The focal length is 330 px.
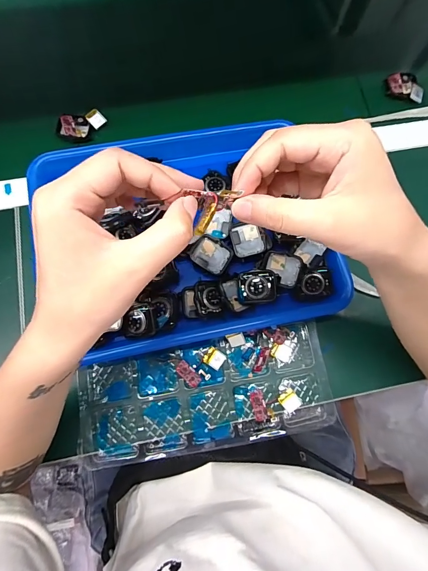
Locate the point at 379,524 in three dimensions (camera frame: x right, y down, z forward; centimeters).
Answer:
(12.0, 17.3, 24.0)

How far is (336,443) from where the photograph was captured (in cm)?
52.3

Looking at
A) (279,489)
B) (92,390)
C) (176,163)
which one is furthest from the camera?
(176,163)

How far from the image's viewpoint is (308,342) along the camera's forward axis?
0.369 metres

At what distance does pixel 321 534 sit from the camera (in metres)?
0.247

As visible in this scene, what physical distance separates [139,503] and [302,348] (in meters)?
0.283

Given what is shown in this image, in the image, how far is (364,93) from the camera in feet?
1.567

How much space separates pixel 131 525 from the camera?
0.404m

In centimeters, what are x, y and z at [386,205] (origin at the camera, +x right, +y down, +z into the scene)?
(9.7, -4.5, 18.7)

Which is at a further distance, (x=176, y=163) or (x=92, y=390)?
(x=176, y=163)

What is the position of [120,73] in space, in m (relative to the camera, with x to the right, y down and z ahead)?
(-0.172, -0.391, 0.610)

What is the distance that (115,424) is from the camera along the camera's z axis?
1.141 feet

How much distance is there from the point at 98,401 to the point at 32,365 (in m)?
0.177

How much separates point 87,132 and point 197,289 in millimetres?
269

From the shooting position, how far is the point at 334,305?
1.166 feet

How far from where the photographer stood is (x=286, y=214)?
189mm

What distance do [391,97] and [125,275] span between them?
1.629ft

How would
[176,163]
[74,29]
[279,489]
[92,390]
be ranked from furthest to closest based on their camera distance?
[74,29] → [176,163] → [92,390] → [279,489]

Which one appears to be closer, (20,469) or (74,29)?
(20,469)

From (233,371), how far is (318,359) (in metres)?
0.094

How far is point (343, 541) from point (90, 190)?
287mm

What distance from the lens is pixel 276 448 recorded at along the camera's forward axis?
418 millimetres

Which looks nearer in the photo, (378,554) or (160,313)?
(378,554)
